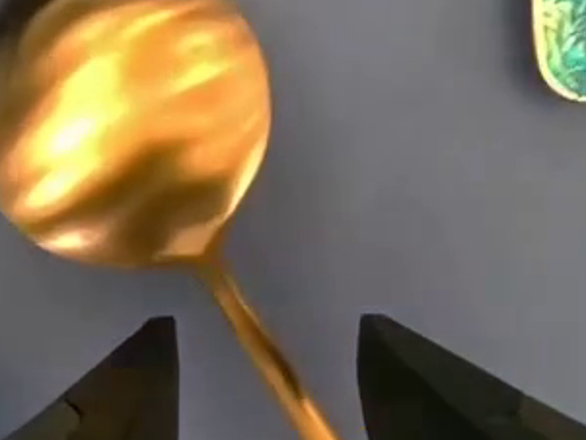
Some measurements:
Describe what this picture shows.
A shiny gold spoon lies on a plain grey surface, with two dark gripper fingers at the bottom edge and part of a green patterned object with a gold rim in the top right corner.

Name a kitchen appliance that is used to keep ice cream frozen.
A freezer keeps ice cream frozen.

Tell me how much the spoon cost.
I can't tell the spoon's price from a photo.

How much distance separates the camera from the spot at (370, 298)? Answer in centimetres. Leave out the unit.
12.4

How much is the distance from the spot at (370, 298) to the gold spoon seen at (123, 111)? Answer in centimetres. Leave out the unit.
6.0

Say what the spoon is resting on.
The spoon is on a grey surface.

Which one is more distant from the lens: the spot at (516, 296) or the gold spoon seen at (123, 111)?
spot at (516, 296)

